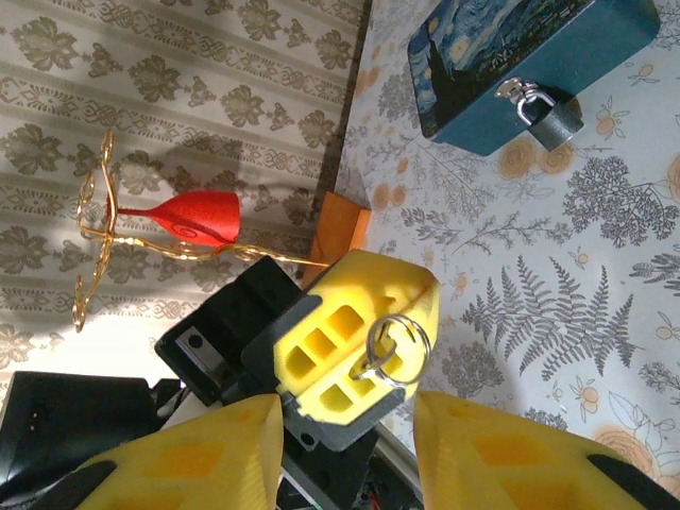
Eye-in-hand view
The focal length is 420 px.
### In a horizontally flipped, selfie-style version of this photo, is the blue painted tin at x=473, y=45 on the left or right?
Left.

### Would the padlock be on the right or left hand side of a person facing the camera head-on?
Left.

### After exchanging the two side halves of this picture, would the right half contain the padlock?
No.

